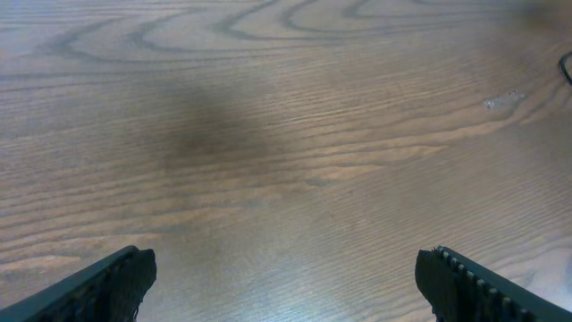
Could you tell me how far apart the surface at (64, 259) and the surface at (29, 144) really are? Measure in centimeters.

Approximately 13.0 centimeters.

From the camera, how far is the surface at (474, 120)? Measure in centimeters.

Roughly 42.0 centimeters from the viewpoint.

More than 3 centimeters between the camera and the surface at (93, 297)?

Yes.

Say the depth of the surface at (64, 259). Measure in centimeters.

It's about 27.2 centimeters away.

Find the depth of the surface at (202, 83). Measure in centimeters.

It's roughly 36.1 centimeters from the lens.

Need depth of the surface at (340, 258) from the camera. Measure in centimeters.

Looks like 31.9 centimeters.

